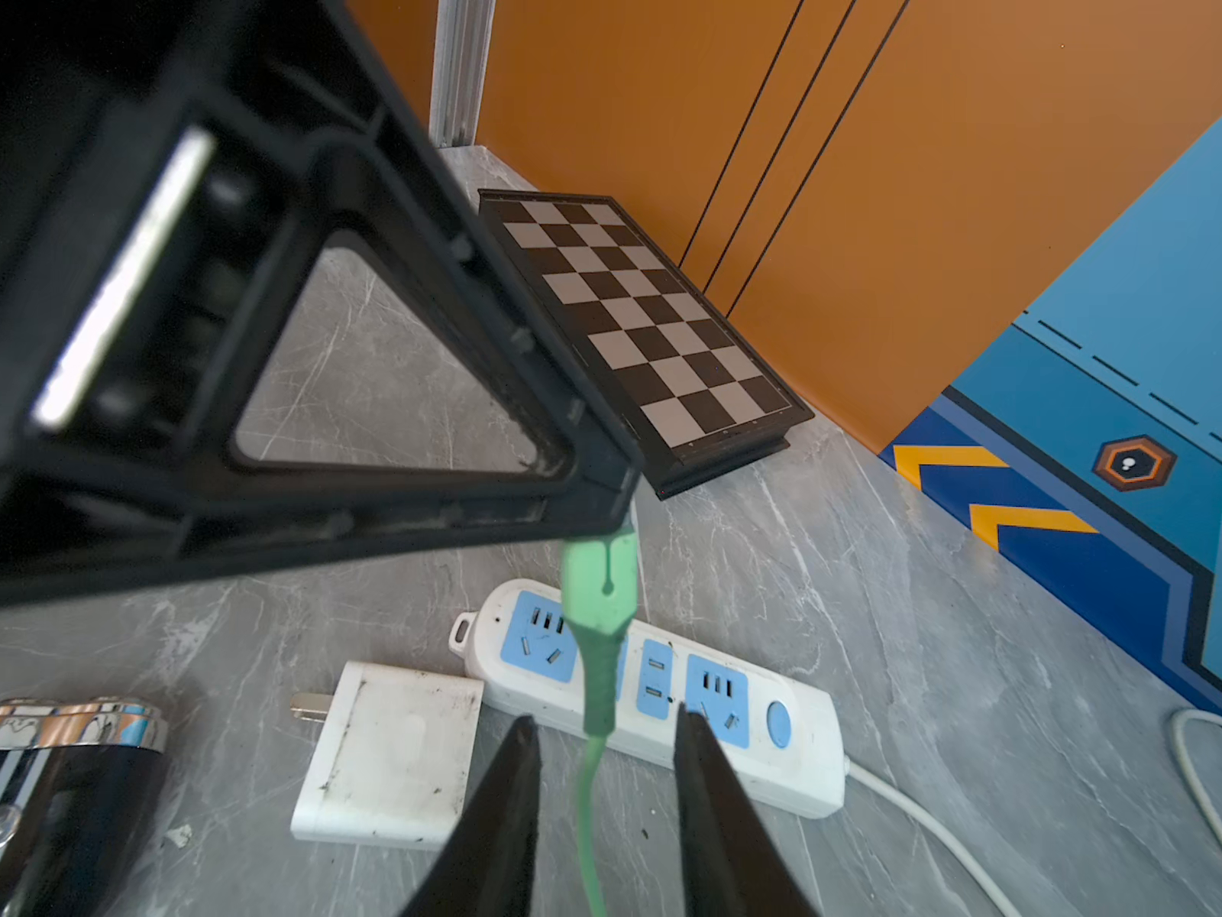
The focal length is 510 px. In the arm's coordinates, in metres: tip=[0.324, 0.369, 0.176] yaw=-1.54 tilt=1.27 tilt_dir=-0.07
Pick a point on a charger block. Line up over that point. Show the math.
Charger block: at (393, 754)
Where the gripper would land: (612, 741)
Offset right in the picture ~ -0.043 m
Offset up in the picture ~ 0.028 m (as if seen from straight overhead; perspective puts the point's pixel below the landing spot)
Picture right, in the arm's axes = (cos(yaw), sin(yaw)) = (cos(-1.54), sin(-1.54)) = (0.031, -1.000)
Picture up, in the arm's axes = (-sin(yaw), cos(yaw)) = (1.000, 0.031)
Move = offset right * picture right + offset up * picture up = -0.043 * (0.031, -1.000) + 0.028 * (1.000, 0.031) = (0.027, 0.044) m
New position = tip + move = (0.324, 0.369) + (0.027, 0.044) = (0.351, 0.413) m
Distance to move = sqrt(0.027**2 + 0.044**2) = 0.052 m
Already lined up (within 0.02 m)? 0.052 >= 0.02, so no
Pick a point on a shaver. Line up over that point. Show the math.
Shaver: at (27, 792)
Where the gripper would land: (612, 741)
Offset right in the picture ~ -0.142 m
Offset up in the picture ~ 0.007 m (as if seen from straight overhead; perspective puts the point's pixel below the landing spot)
Picture right, in the arm's axes = (cos(yaw), sin(yaw)) = (cos(-1.54), sin(-1.54)) = (0.031, -1.000)
Picture up, in the arm's axes = (-sin(yaw), cos(yaw)) = (1.000, 0.031)
Move = offset right * picture right + offset up * picture up = -0.142 * (0.031, -1.000) + 0.007 * (1.000, 0.031) = (0.003, 0.142) m
New position = tip + move = (0.324, 0.369) + (0.003, 0.142) = (0.327, 0.511) m
Distance to move = sqrt(0.003**2 + 0.142**2) = 0.142 m
Already lined up (within 0.02 m)? 0.142 >= 0.02, so no
